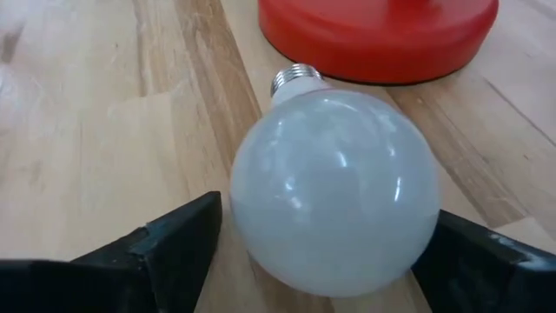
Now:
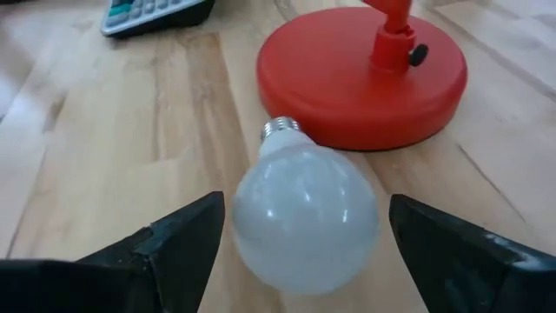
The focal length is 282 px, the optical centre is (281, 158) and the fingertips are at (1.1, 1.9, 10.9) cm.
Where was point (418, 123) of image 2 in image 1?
[443, 54]
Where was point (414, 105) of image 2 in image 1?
[441, 32]
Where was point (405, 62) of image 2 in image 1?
out of view
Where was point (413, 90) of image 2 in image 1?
[441, 15]
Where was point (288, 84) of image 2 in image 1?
[297, 6]
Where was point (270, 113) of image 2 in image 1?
[275, 45]
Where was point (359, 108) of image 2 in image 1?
[382, 31]
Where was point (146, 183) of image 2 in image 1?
[133, 120]
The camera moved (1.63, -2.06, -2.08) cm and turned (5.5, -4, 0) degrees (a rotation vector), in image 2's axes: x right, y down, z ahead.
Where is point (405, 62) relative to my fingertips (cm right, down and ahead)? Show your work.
In image 1: out of view, so can't triangulate
Estimated depth ≈ 17.2 cm
Right of the camera = (x − centre x) × depth ÷ focal length = (405 − 281) × 17.2 ÷ 282 = 7.6 cm
Down from the camera = (y − centre y) × depth ÷ focal length = (62 − 158) × 17.2 ÷ 282 = -5.9 cm
From the fingertips = (right, down, depth) − fingertips = (7.6, -5.9, 17.2) − (1.1, 1.9, 10.9) = (6.5, -7.8, 6.3) cm
Would closing now pinch that exact spot? no
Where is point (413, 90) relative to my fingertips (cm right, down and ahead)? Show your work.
In image 1: (441, 15)
Lens distortion: small
With the camera's turn undone = (441, 15) rotated by (-5.5, 4, 0) degrees = (460, 42)
Shift in y = 42 − 90 = -48 px
Pixels from centre = 42 − 158 = -116 px
Depth = (focal length × move down − pixels from centre × move ahead) ÷ shift = (282 × (-2.06) − (-116) × (-2.08)) ÷ (-48) = (-580.92 − 241.28) ÷ (-48) = -822.2 ÷ (-48) = 17.1 cm
Right of the camera = (x − centre x) × depth ÷ focal length = (413 − 281) × 17.1 ÷ 282 = 8.0 cm
Down from the camera = (y − centre y) × depth ÷ focal length = (90 − 158) × 17.1 ÷ 282 = -4.1 cm
From the fingertips = (right, down, depth) − fingertips = (8.0, -4.1, 17.1) − (1.1, 1.9, 10.9) = (6.9, -6.0, 6.2) cm
Would closing now pinch that exact spot? no
